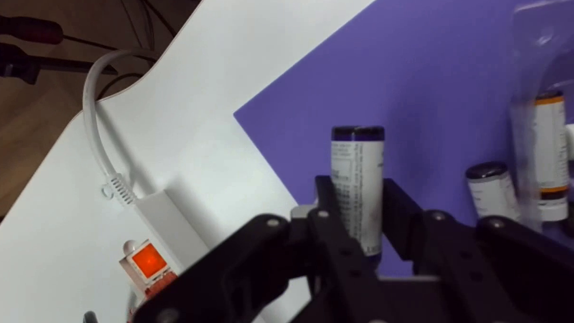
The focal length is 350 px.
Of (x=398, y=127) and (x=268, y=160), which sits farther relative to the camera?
(x=268, y=160)

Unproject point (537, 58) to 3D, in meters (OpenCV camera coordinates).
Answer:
(0.119, -0.049, 0.165)

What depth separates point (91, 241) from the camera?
0.307m

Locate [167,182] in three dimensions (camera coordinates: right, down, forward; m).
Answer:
(-0.096, 0.017, 0.284)

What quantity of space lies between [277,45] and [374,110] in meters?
0.082

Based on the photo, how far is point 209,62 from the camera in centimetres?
26.0

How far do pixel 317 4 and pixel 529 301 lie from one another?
0.206m

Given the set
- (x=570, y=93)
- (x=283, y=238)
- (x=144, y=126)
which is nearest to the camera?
(x=283, y=238)

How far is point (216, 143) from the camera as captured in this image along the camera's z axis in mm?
270

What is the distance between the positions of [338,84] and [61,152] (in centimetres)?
23.6

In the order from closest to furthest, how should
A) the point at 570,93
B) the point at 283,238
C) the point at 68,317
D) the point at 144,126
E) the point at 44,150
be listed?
the point at 283,238, the point at 570,93, the point at 144,126, the point at 68,317, the point at 44,150

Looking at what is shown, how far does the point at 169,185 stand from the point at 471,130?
0.228 meters

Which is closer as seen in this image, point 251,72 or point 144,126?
point 251,72

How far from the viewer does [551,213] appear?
0.205 m

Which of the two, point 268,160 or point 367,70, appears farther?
point 268,160

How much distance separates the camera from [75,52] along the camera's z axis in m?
1.252

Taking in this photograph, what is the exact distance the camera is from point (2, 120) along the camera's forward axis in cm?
141.9

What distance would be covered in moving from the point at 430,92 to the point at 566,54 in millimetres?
81

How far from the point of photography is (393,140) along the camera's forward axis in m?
0.242

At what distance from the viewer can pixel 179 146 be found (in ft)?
0.906

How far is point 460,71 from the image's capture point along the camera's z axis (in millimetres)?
226

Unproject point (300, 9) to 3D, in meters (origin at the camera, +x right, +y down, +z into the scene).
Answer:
(0.009, -0.104, 0.240)

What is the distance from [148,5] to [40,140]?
0.712 meters
